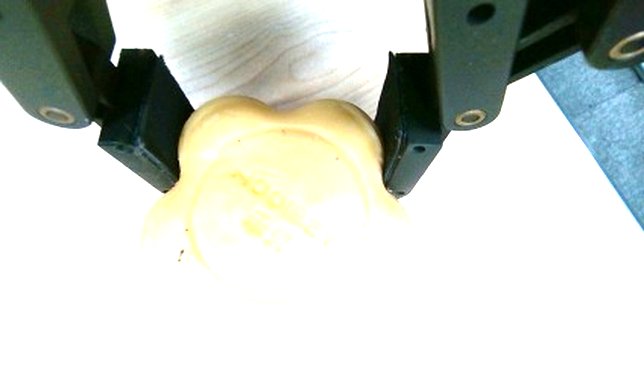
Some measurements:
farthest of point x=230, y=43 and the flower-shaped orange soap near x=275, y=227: point x=230, y=43
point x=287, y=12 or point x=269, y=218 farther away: point x=287, y=12
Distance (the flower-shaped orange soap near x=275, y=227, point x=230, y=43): 88 millimeters
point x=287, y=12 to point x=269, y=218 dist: 97 millimeters
